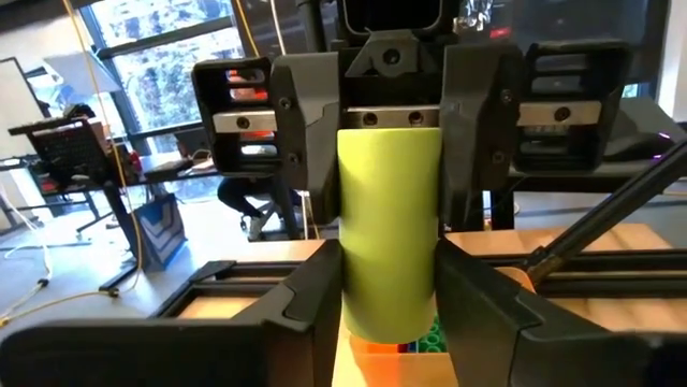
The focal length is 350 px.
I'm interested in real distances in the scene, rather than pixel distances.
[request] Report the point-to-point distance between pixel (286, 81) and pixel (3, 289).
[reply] My estimate is 3.93 m.
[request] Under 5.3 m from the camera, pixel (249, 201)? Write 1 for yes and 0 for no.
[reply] 1
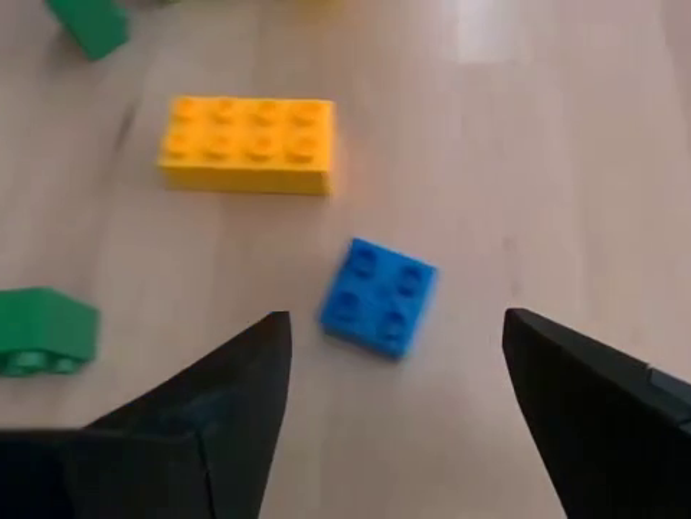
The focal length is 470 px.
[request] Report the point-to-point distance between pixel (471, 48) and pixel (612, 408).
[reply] My estimate is 0.19 m.
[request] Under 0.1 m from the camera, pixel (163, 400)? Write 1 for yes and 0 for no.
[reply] 1
